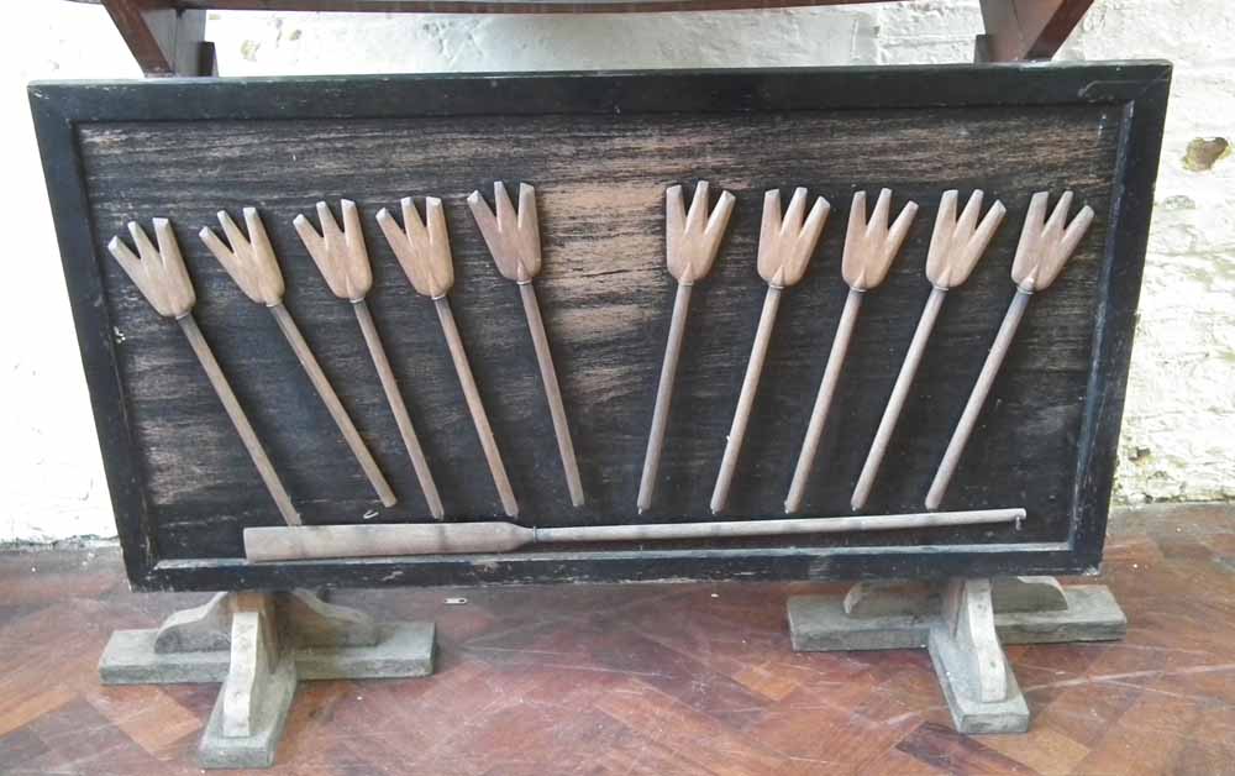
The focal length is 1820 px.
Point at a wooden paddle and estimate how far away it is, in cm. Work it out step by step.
Position in the image: (590, 534)
Endpoints: (245, 546), (1023, 515)
Size in pixels = √((1023 - 245)² + (546 - 515)²) = 779 px
Real size ≈ 105.0 cm
Distance = focal length · real size / size in pixels = 1820 · 105.0 / 779 = 245.3 cm
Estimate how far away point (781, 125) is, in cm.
225.7
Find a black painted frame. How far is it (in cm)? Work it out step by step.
Position in the image: (618, 97)
Endpoints: (73, 287), (1136, 287)
Size in pixels = 1136 - 73 = 1063 px
Real size ≈ 132.3 cm
Distance = focal length · real size / size in pixels = 1820 · 132.3 / 1063 = 226.5 cm
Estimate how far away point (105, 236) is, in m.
2.29
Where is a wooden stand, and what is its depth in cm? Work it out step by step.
Position in the image: (960, 632)
Endpoints: (789, 627), (1123, 636)
Size in pixels = √((1123 - 789)² + (636 - 627)²) = 334 px
Real size ≈ 48.9 cm
Distance = focal length · real size / size in pixels = 1820 · 48.9 / 334 = 266.5 cm
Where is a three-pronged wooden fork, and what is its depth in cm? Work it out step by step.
Position in the image: (355, 288)
Endpoints: (320, 204), (441, 518)
Size in pixels = √((441 - 320)² + (518 - 204)²) = 337 px
Real size ≈ 42.4 cm
Distance = focal length · real size / size in pixels = 1820 · 42.4 / 337 = 229.0 cm
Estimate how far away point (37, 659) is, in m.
2.71
